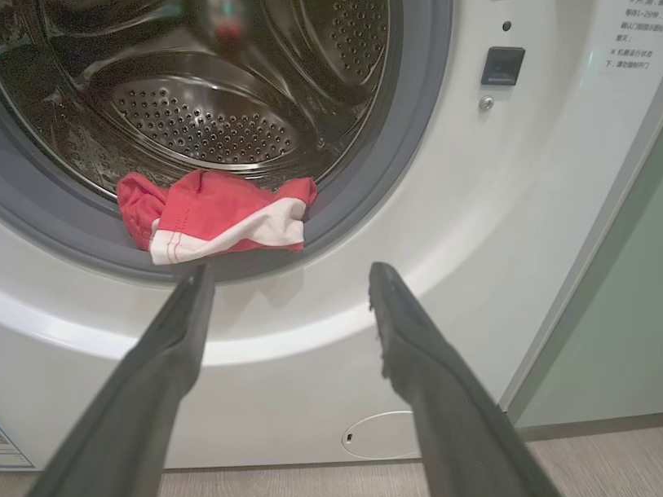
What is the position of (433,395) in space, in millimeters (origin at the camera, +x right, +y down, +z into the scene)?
(18, 26, 73)

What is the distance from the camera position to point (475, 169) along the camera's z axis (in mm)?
282

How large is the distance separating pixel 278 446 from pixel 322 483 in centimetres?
9.8

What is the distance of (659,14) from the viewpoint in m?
0.216

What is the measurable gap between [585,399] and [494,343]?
7.46 inches

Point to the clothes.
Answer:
(215, 214)

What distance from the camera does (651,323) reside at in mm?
401

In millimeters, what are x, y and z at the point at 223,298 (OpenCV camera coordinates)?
(-93, 43, 340)

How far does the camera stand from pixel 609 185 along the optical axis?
286 mm

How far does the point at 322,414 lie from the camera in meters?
0.429

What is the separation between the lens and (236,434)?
442mm

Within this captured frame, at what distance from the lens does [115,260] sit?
0.969 feet

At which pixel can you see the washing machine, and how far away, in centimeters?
[517,190], 28.1 centimeters

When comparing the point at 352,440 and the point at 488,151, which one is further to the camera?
the point at 352,440

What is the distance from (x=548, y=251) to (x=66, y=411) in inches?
18.22

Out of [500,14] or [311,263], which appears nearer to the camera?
[500,14]

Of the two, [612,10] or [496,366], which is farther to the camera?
[496,366]

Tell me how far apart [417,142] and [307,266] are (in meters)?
0.129

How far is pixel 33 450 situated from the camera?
428 millimetres
